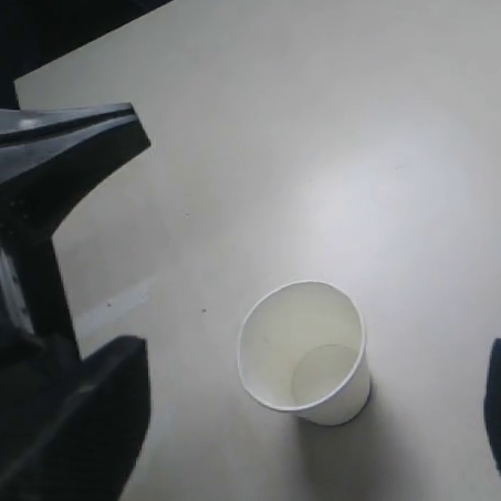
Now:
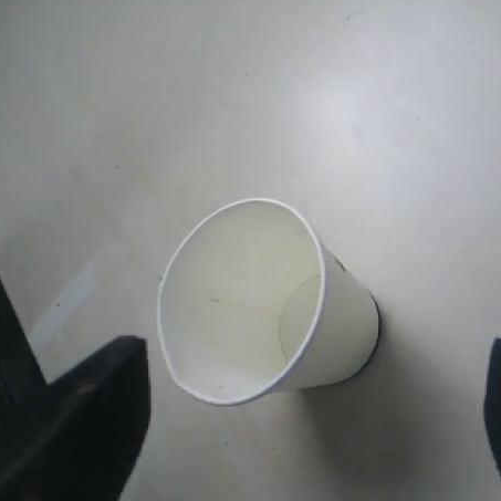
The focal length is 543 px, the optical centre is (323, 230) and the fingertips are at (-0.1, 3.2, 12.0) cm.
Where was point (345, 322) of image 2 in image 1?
[360, 381]
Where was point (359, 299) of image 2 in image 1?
[366, 372]
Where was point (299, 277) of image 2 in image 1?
[320, 341]
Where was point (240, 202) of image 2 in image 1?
[312, 281]
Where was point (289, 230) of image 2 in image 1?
[334, 310]
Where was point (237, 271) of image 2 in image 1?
[287, 325]
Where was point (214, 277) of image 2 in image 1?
[273, 324]
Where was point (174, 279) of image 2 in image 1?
[253, 317]
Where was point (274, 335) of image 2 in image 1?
[290, 376]
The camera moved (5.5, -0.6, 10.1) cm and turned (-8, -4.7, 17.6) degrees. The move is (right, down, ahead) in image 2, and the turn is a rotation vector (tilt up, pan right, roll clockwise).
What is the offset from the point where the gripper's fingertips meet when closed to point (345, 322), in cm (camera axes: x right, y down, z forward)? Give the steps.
Match in image 1: (360, 381)
Lens distortion: small
Without the rotation = (360, 381) rotated by (8, 4.7, -17.6) degrees = (435, 280)
Disparity in x = 435 - 345 = 90 px
Pixels from centre = 435 - 323 = 112 px
Depth = (focal length * move right - pixels from centre * move ahead) / disparity = (543 * 5.5 - 112 * 10.1) / 90 = (2986.5 - 1131.2) / 90 = 1855.3 / 90 = 20.6 cm
Right of the camera = (x - centre x) * depth / focal length = (345 - 323) * 20.6 / 543 = 0.8 cm
Down from the camera = (y - centre y) * depth / focal length = (322 - 230) * 20.6 / 543 = 3.5 cm
Offset = (right, down, depth) - fingertips = (0.8, 3.5, 20.6) - (-0.1, 3.2, 12.0) = (0.9, 0.3, 8.6) cm
Between the fingers? no
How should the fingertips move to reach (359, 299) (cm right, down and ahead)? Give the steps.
Match in image 1: (366, 372)
Lens distortion: small
Without the rotation = (366, 372) rotated by (8, 4.7, -17.6) degrees = (438, 270)
Disparity in x = 438 - 359 = 79 px
Pixels from centre = 438 - 323 = 115 px
Depth = (focal length * move right - pixels from centre * move ahead) / disparity = (543 * 5.5 - 115 * 10.1) / 79 = (2986.5 - 1161.5) / 79 = 1825 / 79 = 23.1 cm
Right of the camera = (x - centre x) * depth / focal length = (359 - 323) * 23.1 / 543 = 1.5 cm
Down from the camera = (y - centre y) * depth / focal length = (299 - 230) * 23.1 / 543 = 2.9 cm
Offset = (right, down, depth) - fingertips = (1.5, 2.9, 23.1) - (-0.1, 3.2, 12.0) = (1.6, -0.3, 11.1) cm
Between the fingers? no
